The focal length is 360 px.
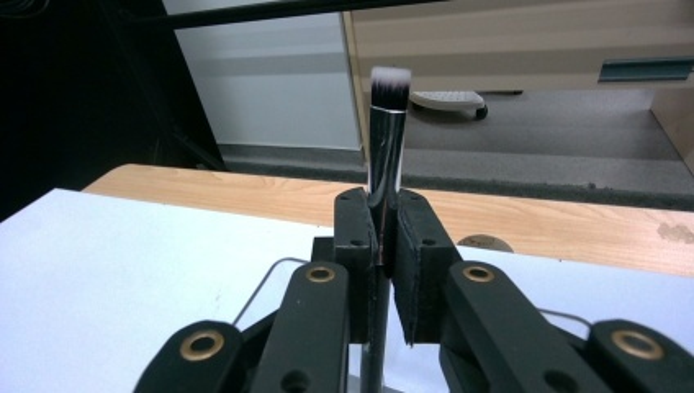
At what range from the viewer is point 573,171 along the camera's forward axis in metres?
1.321

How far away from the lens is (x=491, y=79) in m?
1.218

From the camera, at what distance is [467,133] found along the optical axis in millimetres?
1647

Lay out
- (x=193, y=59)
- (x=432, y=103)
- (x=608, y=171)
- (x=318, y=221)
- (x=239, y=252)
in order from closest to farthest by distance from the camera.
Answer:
(x=239, y=252)
(x=318, y=221)
(x=608, y=171)
(x=193, y=59)
(x=432, y=103)

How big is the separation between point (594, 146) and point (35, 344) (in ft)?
5.632

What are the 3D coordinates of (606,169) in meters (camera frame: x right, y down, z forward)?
(0.956, -0.098, 1.297)

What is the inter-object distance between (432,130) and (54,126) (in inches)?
59.03

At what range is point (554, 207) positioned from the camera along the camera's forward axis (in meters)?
0.336

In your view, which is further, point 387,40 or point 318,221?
point 387,40

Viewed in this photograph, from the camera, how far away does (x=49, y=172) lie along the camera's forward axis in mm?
1185

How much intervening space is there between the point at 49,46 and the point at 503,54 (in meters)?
1.461

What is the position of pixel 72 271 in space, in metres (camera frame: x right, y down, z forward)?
(-0.265, 0.072, 0.342)

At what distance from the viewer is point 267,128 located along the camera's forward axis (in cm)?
161.7

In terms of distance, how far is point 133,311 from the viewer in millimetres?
289

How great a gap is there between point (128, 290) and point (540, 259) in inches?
13.42

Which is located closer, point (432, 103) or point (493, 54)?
point (493, 54)

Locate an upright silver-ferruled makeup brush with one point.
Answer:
[385,138]

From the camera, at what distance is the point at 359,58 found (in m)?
1.314
